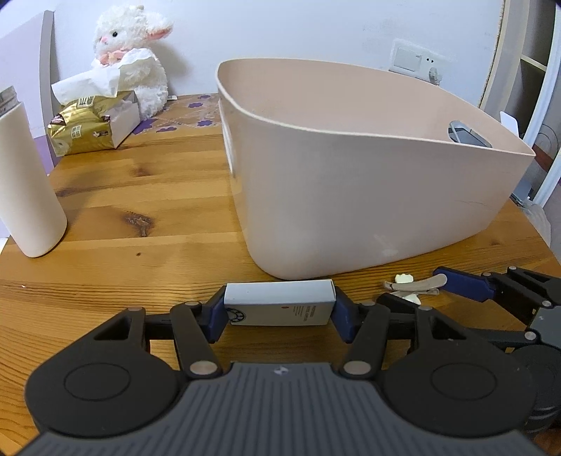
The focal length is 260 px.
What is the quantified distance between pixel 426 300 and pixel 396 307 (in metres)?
0.067

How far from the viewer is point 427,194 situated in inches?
5.08

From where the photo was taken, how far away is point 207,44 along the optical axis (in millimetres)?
420

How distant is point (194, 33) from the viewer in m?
0.395

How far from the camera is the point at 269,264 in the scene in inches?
6.47

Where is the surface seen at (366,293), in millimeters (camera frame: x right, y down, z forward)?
(62, 48, 179)

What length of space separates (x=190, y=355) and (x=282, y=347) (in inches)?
3.73

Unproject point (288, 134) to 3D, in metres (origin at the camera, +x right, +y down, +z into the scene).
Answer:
(0.002, -0.035, 0.093)

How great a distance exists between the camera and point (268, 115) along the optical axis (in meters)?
0.270

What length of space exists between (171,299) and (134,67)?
14.78 inches

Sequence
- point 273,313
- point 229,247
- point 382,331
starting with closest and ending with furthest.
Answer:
point 382,331 → point 273,313 → point 229,247

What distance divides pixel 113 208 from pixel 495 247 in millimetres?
418

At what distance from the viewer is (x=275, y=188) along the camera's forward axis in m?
0.115

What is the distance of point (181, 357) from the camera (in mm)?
63

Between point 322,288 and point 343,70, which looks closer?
point 322,288

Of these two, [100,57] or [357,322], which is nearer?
[357,322]

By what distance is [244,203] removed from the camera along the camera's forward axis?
0.149 m

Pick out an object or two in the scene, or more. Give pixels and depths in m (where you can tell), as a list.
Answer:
- beige plastic basket [368, 196]: 0.119 m
- clip [416, 286]: 0.173 m
- gold tissue pack [89, 125]: 0.275 m
- cream thermos bottle [25, 182]
- white plush lamb [132, 60]: 0.301 m
- small white-and-grey box [279, 307]: 0.127 m
